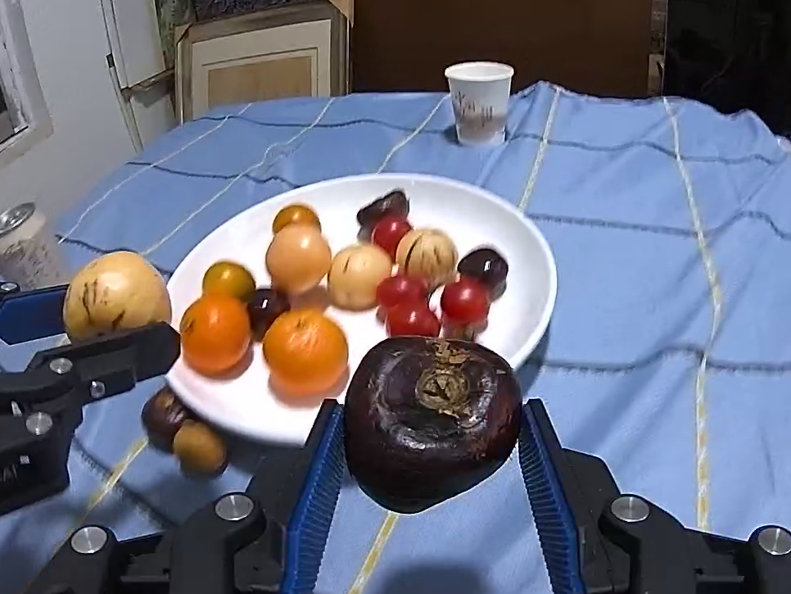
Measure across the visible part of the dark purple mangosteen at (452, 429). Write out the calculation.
Actual size ≈ 3.9 cm
Edge pixels: (345, 416), (517, 437)
Size in the image = √((517 − 345)² + (437 − 416)²) = 173 px
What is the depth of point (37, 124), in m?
1.073
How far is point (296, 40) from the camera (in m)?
1.319
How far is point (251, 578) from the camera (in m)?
0.063
